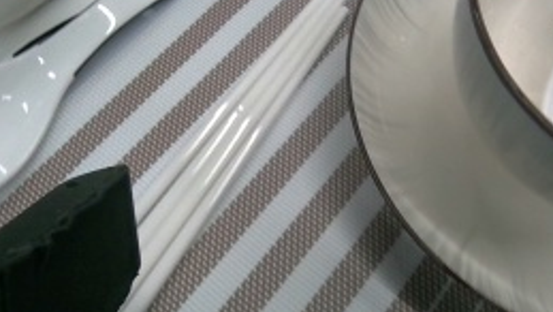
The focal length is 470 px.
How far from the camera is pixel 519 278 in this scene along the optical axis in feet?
0.471

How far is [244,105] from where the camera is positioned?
7.37 inches

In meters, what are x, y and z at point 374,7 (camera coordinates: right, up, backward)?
(0.037, 0.056, -0.172)

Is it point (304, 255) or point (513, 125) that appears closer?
point (513, 125)

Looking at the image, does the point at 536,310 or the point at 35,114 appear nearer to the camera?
the point at 536,310

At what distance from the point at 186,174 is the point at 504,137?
112 millimetres

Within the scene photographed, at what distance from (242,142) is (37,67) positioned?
86 mm

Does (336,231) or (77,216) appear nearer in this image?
(77,216)

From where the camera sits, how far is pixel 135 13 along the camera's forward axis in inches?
7.80

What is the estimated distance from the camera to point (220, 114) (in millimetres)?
187

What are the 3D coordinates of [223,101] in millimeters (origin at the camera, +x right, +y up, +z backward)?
(-21, 22, -190)

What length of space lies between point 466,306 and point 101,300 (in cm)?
12.6

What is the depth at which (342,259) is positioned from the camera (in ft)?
0.540

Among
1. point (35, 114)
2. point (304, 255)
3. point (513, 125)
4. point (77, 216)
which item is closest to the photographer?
point (77, 216)

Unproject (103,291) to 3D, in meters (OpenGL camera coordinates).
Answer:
(-0.028, -0.022, -0.077)

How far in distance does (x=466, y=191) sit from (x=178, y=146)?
0.111 meters

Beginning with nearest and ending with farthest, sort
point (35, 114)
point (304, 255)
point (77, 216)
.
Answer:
point (77, 216)
point (304, 255)
point (35, 114)

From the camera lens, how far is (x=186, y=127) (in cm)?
18.9

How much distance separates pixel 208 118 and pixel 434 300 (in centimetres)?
10.9

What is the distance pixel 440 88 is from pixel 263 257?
0.315 feet

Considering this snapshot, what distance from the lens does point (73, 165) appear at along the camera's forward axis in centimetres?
18.6

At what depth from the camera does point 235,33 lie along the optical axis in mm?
204

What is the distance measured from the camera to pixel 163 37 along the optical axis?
0.205 m
